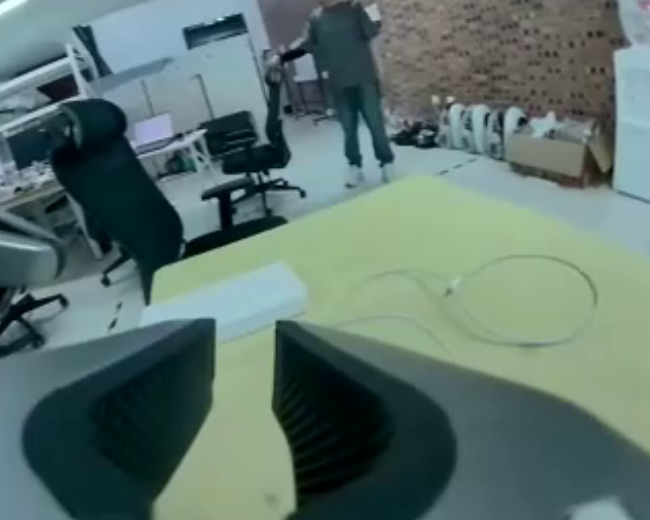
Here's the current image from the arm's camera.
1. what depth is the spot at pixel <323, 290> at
About 1.4 feet
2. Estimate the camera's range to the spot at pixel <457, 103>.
About 8.7 feet
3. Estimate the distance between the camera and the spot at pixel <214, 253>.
About 1.9 feet
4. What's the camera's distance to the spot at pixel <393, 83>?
About 11.7 feet
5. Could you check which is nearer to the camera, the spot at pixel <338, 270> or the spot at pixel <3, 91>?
The spot at pixel <338, 270>
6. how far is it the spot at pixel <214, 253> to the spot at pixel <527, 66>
About 8.9 feet
